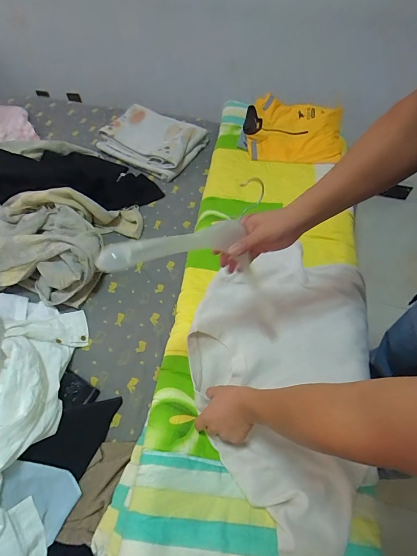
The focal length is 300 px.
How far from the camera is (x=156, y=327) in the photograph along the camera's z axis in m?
0.855

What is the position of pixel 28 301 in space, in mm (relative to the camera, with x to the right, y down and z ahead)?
(-541, 72, 916)

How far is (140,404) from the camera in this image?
73.6 cm

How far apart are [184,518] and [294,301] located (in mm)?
507

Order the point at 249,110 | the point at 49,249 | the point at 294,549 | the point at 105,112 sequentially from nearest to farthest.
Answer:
1. the point at 294,549
2. the point at 49,249
3. the point at 249,110
4. the point at 105,112

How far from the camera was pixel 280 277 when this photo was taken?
2.662 ft

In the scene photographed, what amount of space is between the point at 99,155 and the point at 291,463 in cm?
128.8

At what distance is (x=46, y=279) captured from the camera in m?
0.852

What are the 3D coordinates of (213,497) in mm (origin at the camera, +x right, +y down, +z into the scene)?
(10, 400, 554)

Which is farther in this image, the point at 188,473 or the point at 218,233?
the point at 188,473

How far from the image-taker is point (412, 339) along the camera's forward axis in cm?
76.5

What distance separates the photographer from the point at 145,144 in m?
1.224

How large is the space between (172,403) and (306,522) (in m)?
0.304

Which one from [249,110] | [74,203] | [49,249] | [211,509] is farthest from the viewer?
[249,110]

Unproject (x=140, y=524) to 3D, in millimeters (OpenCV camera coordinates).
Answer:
(-113, 409, 505)

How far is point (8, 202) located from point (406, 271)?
1.930 metres

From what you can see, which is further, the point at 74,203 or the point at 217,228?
the point at 74,203

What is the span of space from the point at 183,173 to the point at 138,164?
18.6 cm

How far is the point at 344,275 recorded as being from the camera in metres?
0.830

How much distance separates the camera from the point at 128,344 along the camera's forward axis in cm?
83.2

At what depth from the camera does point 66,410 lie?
27.91 inches

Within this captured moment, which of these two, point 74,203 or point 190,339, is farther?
point 74,203

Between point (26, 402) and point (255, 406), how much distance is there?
0.483 metres
